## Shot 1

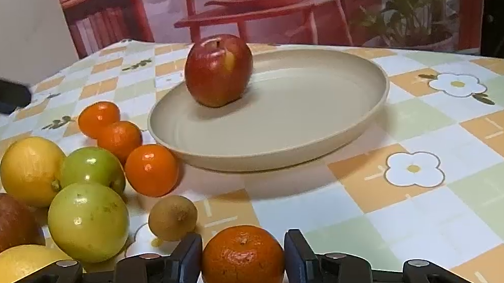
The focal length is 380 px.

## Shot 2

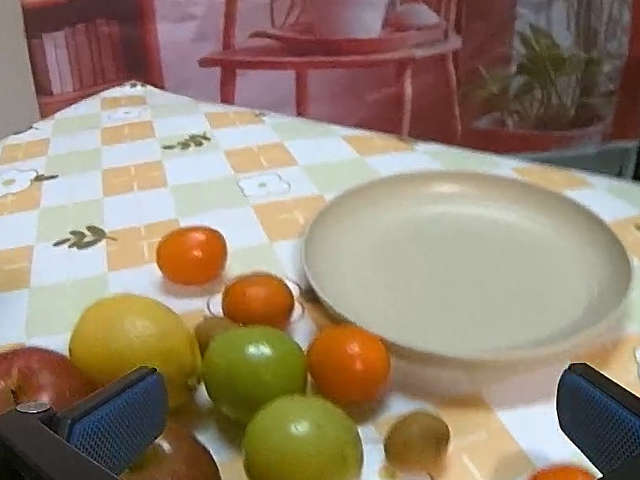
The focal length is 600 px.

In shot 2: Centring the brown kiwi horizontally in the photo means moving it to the left.
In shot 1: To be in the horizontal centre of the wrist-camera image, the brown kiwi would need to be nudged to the right.
